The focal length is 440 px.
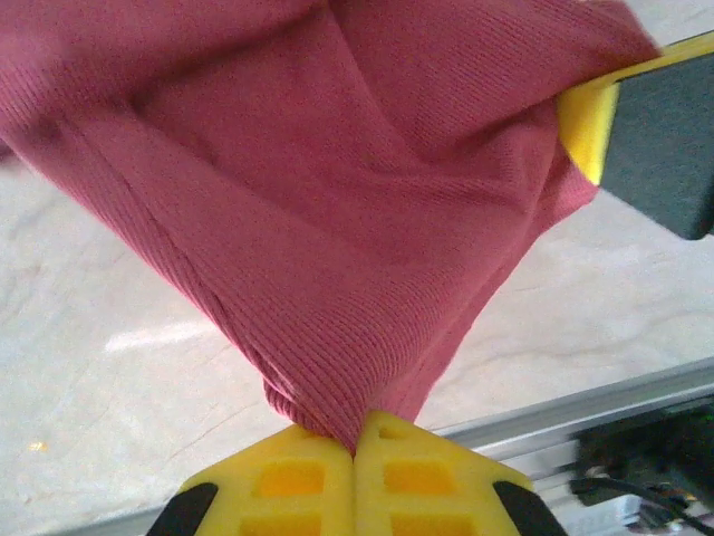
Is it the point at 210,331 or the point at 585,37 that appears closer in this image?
the point at 585,37

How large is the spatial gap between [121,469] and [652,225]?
0.362 meters

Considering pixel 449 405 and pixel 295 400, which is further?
pixel 449 405

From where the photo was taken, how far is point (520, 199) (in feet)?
0.514

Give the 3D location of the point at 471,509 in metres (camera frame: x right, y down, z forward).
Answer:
(0.016, 0.032, 0.057)

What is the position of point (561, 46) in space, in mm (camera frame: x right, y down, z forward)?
(70, -74, 144)

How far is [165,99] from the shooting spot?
0.157 m

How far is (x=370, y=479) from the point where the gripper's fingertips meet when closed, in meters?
0.029

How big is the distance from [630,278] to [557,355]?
0.239 ft

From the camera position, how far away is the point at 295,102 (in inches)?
6.69

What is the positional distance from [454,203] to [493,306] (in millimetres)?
132

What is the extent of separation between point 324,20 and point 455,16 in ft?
0.166

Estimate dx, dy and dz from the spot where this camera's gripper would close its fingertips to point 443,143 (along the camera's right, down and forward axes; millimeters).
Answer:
(35, -83, 74)

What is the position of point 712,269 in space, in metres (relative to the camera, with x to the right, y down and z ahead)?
(0.265, 0.000, 0.317)

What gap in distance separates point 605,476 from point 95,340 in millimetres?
378

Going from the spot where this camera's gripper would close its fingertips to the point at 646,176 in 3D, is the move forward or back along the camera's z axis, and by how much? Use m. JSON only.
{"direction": "forward", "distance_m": 0.044}

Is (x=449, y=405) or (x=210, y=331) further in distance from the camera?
(x=449, y=405)

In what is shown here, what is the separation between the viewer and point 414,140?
0.170 m

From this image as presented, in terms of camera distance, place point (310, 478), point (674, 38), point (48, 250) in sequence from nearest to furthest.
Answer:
point (310, 478), point (48, 250), point (674, 38)

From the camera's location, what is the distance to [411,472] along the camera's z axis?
0.233 feet

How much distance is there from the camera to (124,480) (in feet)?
0.808

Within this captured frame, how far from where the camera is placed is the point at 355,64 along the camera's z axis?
17.0cm

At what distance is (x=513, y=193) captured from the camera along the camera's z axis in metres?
0.157

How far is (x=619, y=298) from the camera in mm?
302

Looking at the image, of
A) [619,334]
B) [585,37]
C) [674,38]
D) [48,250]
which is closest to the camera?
[585,37]

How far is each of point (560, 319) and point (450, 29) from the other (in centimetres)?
21.2

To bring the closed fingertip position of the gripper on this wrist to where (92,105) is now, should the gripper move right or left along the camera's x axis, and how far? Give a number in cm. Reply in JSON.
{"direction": "left", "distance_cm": 8.6}
